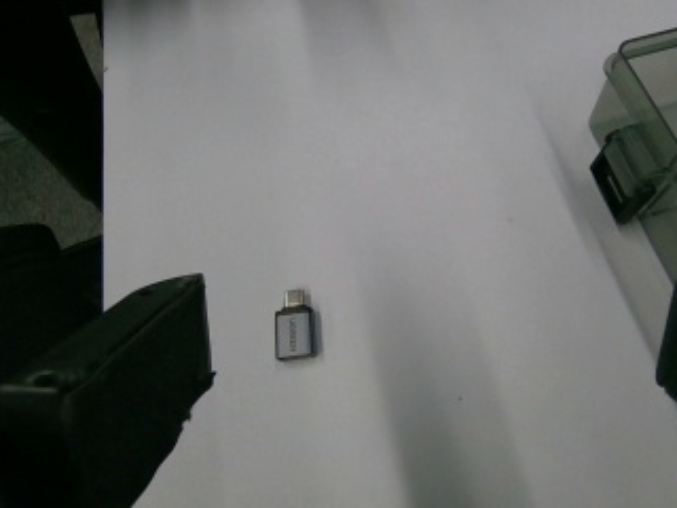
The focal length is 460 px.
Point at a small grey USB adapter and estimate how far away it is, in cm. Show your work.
Pixel: (295, 322)
Opposite edges: (296, 291), (296, 358)
Size in the image = 358 − 291 = 67 px
Physical size ≈ 2.6 cm
Distance from the camera = focal length × physical size / size in the image = 460 × 2.6 / 67 = 17.9 cm
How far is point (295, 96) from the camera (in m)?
0.23
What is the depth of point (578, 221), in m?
0.18
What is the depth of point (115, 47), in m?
0.25
